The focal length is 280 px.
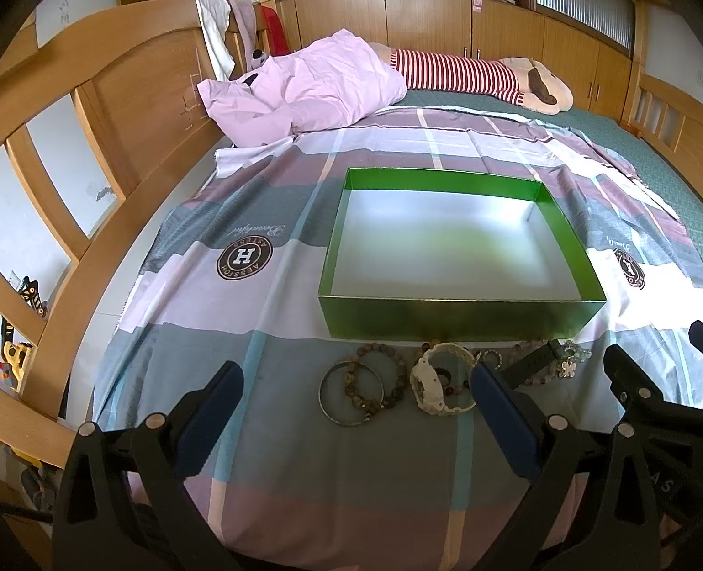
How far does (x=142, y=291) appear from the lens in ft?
1.056

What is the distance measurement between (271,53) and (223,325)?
1.092 metres

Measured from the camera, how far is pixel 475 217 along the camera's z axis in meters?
0.360

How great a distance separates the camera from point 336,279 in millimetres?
316

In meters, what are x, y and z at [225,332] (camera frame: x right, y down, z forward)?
(-0.140, 0.052, 0.286)

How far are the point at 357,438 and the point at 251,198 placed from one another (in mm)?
385

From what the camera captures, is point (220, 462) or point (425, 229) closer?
point (220, 462)

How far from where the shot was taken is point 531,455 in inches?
2.21

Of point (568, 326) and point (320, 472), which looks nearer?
point (320, 472)

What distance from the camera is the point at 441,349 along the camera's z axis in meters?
0.250

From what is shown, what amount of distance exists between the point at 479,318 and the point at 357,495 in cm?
17.9

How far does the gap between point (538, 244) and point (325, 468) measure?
14.56 inches

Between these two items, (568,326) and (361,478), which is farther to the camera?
(568,326)

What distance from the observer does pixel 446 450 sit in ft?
0.644

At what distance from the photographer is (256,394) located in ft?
0.790

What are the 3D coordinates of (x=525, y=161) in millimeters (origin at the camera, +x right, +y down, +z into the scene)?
(371, -266, 474)

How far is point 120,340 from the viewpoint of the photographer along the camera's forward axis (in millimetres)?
271

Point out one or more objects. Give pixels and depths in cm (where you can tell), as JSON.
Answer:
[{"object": "wooden headboard", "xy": [141, 98]}, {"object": "brown beaded bracelet", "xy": [379, 375]}, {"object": "crumpled pink cover", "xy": [306, 85], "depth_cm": 54.4}, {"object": "plain metal bangle", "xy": [320, 391]}, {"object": "white wristwatch", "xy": [443, 379]}]
